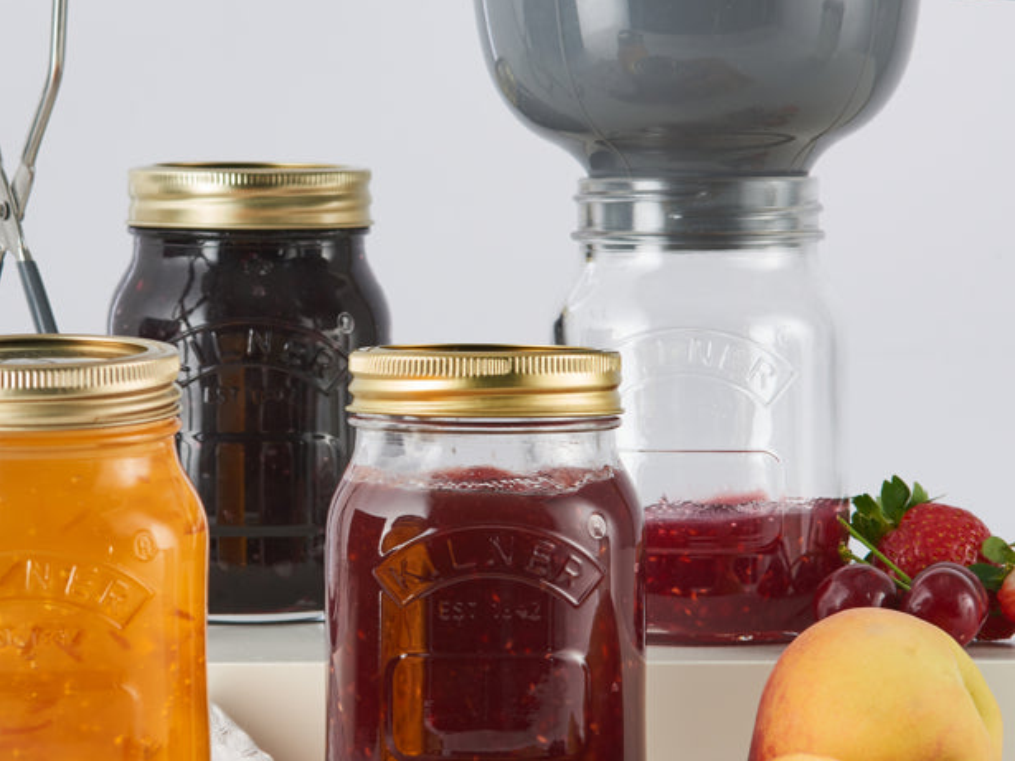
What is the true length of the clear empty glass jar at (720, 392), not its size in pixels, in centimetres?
around 13.6 cm
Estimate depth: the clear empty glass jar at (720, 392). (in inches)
around 38.2 in
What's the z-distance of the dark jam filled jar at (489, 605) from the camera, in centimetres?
around 84.3 cm
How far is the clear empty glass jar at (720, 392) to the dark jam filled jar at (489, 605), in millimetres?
around 156 mm
